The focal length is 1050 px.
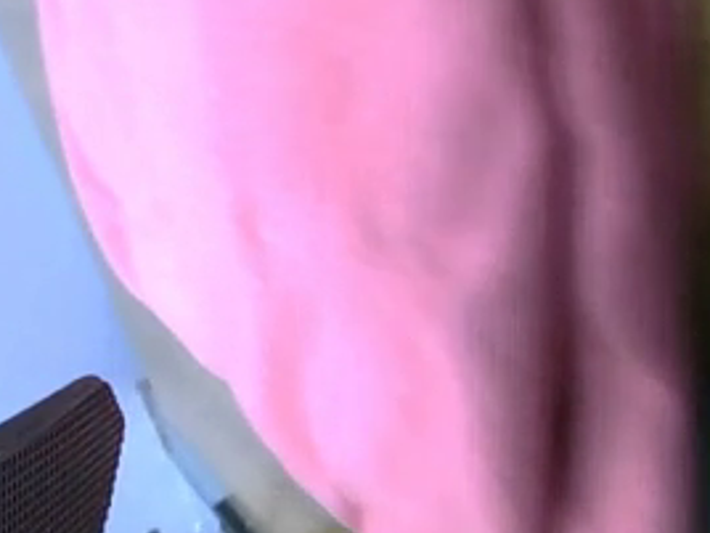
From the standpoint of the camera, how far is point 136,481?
0.88 meters

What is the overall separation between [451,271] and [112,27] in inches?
4.87

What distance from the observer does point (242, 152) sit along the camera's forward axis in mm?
199

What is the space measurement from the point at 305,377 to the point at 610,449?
8.5cm

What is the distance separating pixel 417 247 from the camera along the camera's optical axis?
0.16 meters

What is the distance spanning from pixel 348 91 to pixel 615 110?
4.9cm

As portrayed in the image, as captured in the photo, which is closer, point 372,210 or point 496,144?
point 496,144

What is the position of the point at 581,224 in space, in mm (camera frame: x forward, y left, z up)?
(132, -29, 5)

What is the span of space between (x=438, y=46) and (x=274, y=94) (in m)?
0.05

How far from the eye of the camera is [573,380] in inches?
5.74

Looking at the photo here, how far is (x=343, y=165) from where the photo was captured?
16.8cm

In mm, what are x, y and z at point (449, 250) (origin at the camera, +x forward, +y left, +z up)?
(148, -13, 2)

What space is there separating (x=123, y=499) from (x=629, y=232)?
2.641 ft

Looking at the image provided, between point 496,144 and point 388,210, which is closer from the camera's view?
point 496,144

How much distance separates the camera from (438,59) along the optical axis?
13.3cm

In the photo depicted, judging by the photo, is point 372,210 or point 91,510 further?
point 372,210

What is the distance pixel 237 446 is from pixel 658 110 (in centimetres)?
45.2

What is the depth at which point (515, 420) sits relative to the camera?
0.15m

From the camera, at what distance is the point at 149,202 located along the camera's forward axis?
0.858ft

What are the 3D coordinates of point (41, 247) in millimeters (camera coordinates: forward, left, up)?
(806, 234, 14)

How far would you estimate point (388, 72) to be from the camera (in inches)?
5.72
